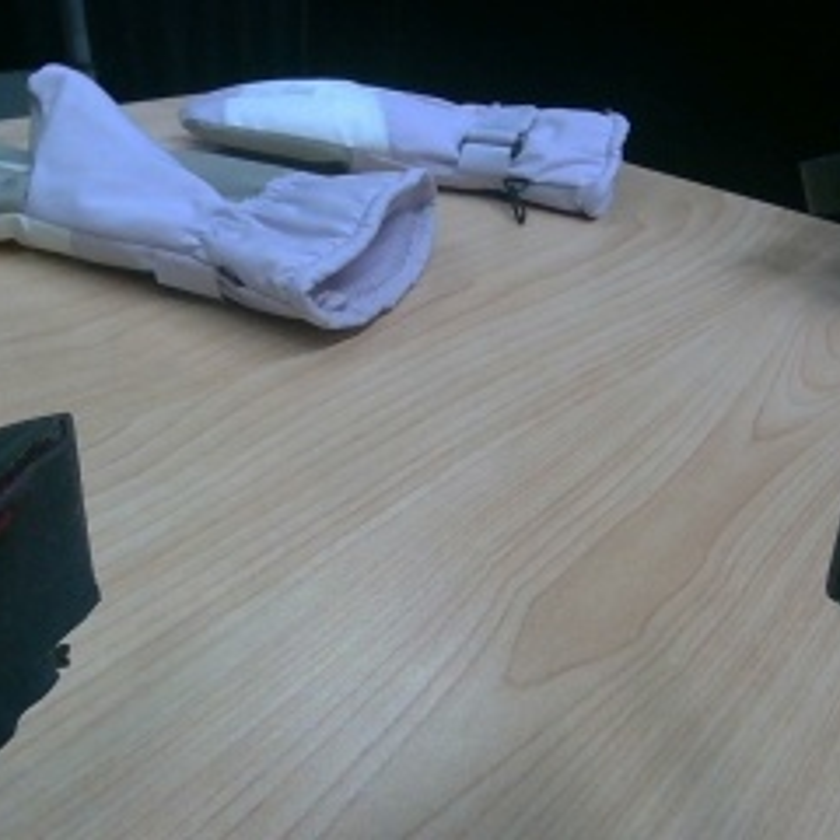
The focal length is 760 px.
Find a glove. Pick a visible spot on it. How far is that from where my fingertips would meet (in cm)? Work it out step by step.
Where the fingertips would meet: at (453, 470), depth ≈ 11.4 cm
Glove: at (530, 152), depth ≈ 39.1 cm
Forward = object depth - fingertip depth = 39.1 - 11.4 = 27.7 cm
Right of the fingertips ≈ 6.3 cm
Down from the fingertips ≈ -14.6 cm
Total distance = sqrt(forward^2 + right^2 + down^2) = sqrt(27.7^2 + 6.3^2 + (-14.6)^2) = 31.9 cm
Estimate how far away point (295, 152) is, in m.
0.412
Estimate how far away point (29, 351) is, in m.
0.251
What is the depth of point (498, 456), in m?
0.220
